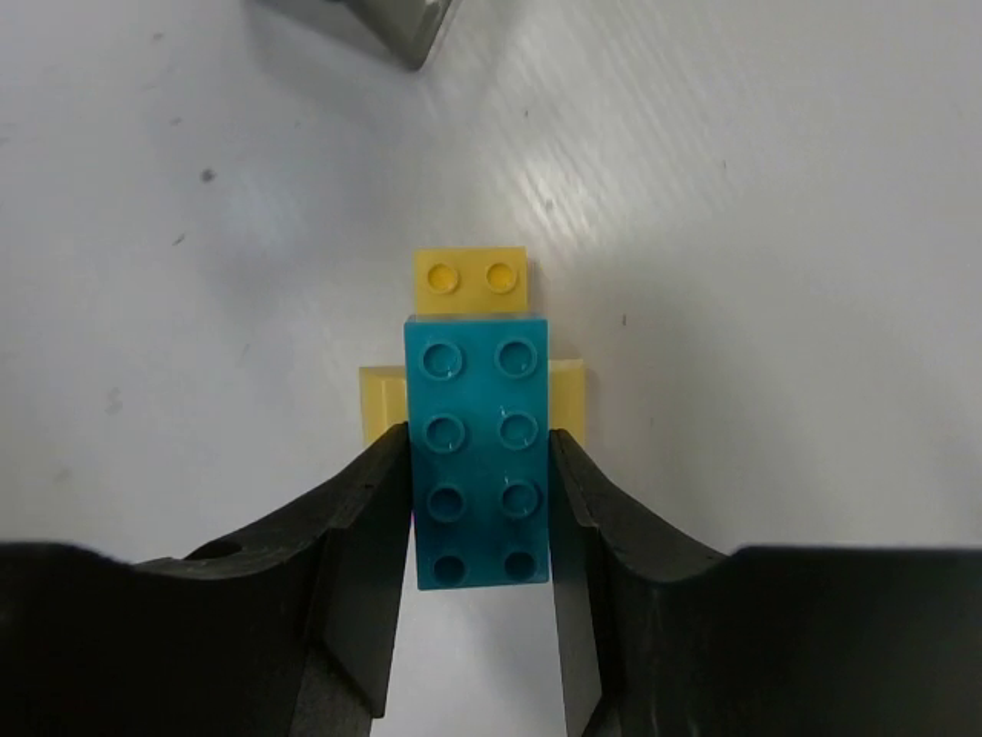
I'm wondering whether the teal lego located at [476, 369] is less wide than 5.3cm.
Yes
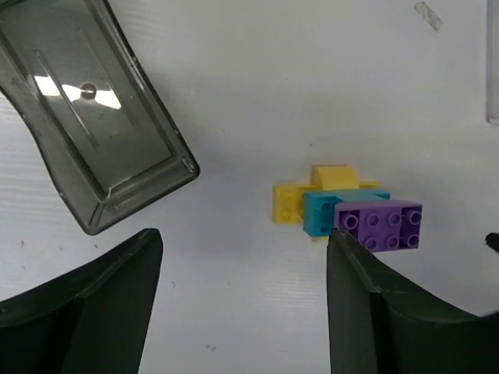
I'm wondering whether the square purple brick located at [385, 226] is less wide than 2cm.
No
